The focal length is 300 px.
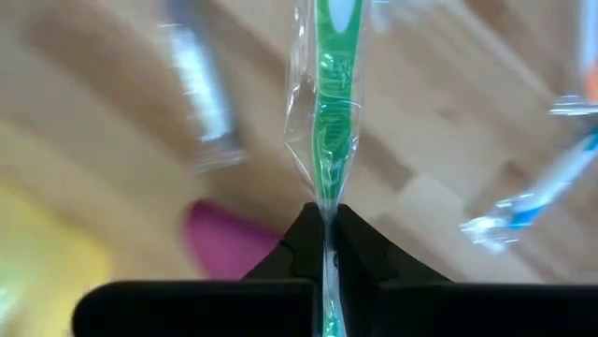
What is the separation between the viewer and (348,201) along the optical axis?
0.190 m

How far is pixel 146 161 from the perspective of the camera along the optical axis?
0.607 ft

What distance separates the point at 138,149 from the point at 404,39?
0.170m

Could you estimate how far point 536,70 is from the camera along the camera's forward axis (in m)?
0.174

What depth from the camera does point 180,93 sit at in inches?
7.00

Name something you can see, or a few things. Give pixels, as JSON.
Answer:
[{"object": "green toothbrush", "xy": [333, 103]}]

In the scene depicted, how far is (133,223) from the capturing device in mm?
192

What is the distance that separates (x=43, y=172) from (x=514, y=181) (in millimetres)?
293

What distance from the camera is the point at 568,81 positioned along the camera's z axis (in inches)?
6.91

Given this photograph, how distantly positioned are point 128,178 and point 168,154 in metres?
0.030

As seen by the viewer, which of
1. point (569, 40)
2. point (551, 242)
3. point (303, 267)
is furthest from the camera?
point (551, 242)

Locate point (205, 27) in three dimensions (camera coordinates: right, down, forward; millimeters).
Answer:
(-54, -81, 171)

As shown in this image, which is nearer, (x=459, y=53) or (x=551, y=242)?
(x=459, y=53)

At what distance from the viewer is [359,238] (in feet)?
0.258

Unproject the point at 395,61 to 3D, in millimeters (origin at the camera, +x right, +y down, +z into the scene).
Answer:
(55, -63, 174)

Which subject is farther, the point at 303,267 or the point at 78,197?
the point at 78,197

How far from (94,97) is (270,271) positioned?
0.176 metres

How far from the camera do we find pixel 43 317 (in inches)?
7.97
